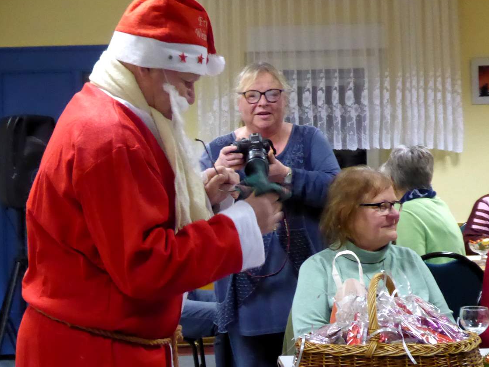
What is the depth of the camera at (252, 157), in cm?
343.3
